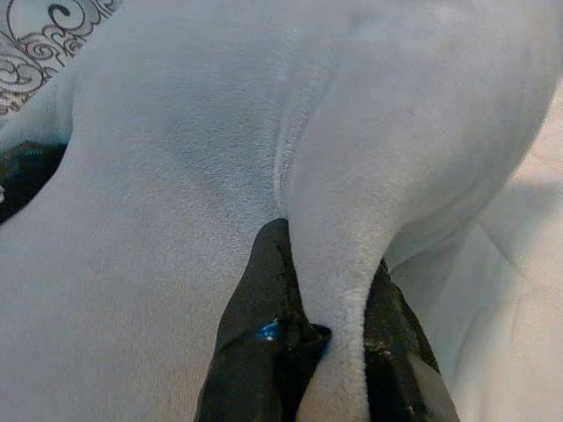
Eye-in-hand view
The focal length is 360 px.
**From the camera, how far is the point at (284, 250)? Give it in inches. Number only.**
2.7

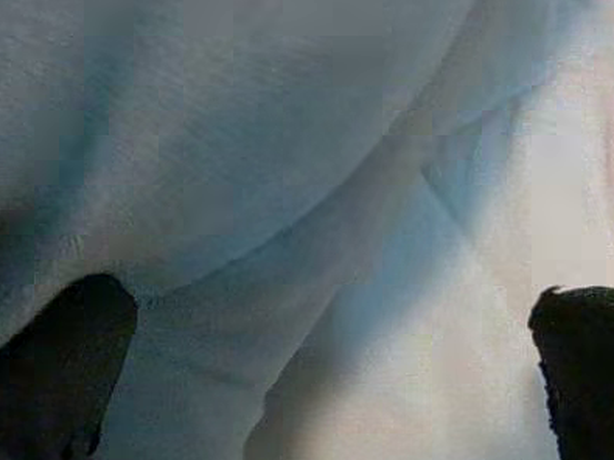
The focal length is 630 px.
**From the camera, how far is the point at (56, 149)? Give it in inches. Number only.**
2.7

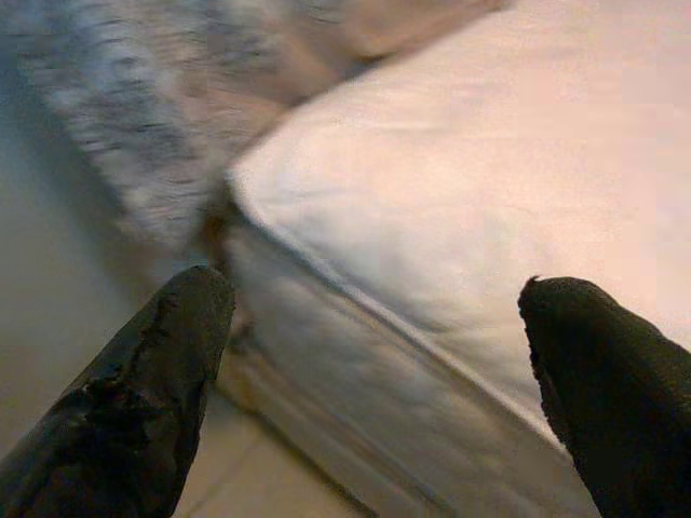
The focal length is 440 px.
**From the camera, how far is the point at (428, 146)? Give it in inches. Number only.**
17.5

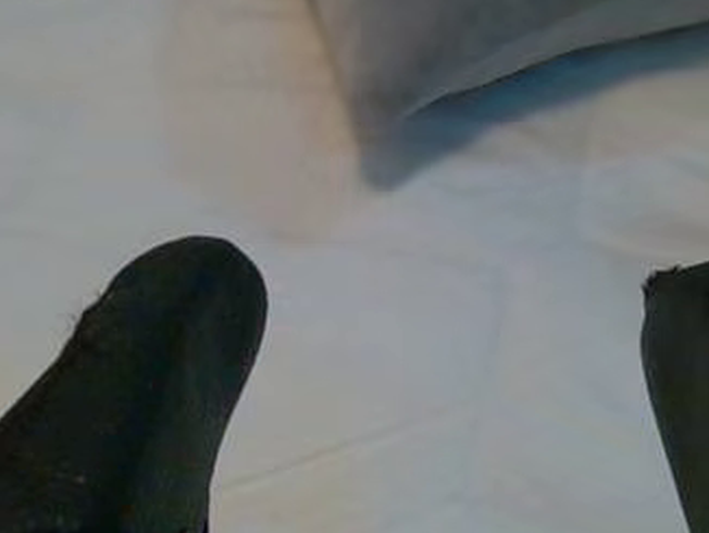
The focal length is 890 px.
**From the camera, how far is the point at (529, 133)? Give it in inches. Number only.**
13.7

